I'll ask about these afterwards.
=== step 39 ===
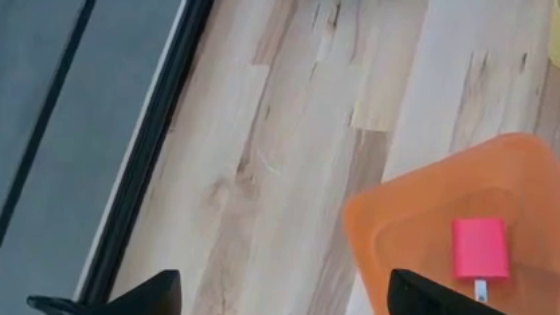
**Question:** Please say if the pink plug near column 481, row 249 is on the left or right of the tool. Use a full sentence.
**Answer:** Relative to the end effector, the pink plug near column 481, row 249 falls on the right.

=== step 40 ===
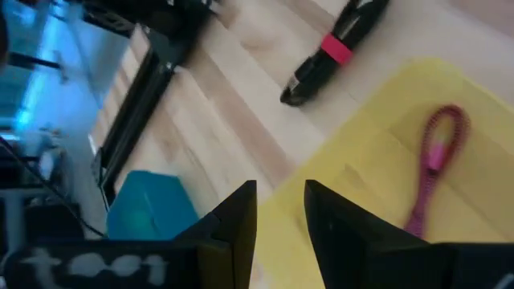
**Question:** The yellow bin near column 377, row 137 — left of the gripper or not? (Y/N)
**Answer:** N

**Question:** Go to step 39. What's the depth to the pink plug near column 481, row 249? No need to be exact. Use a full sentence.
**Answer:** The estimated depth of the pink plug near column 481, row 249 from the camera is 279 millimetres.

